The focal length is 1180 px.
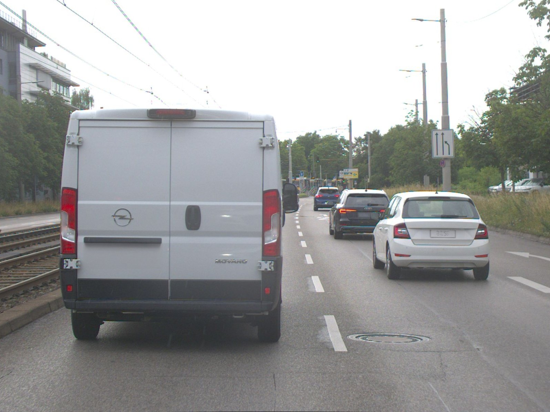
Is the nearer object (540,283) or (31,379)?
(31,379)

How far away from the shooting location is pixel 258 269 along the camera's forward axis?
32.5 feet

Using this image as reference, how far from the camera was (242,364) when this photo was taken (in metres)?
10.2

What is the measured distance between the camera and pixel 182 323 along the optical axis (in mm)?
9903

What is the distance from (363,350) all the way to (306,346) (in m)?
0.56

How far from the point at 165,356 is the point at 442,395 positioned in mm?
2694

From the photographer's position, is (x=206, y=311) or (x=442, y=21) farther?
(x=442, y=21)

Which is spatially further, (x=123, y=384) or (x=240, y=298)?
(x=240, y=298)

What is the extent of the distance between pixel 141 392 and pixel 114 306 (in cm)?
124

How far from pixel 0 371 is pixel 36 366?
360mm

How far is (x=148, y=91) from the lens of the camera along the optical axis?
9961 millimetres

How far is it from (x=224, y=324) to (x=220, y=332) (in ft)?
3.22

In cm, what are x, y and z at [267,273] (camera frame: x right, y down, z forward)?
(-6, 57, 990)

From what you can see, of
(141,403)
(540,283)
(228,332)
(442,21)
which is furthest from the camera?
(442,21)

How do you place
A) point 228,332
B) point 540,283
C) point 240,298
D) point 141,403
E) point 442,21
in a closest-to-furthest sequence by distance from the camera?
point 141,403
point 240,298
point 228,332
point 540,283
point 442,21

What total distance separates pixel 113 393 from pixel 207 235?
170cm

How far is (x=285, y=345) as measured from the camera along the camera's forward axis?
34.4 ft

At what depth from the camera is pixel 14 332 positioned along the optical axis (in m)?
11.5

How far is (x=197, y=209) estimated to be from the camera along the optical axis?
391 inches

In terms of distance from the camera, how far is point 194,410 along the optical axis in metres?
8.18

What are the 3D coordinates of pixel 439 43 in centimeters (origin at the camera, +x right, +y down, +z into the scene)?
(929, -910, 6641)

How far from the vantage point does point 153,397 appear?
8.72 m

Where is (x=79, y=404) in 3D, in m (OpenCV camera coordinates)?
(-1.38, 1.40, 8.31)
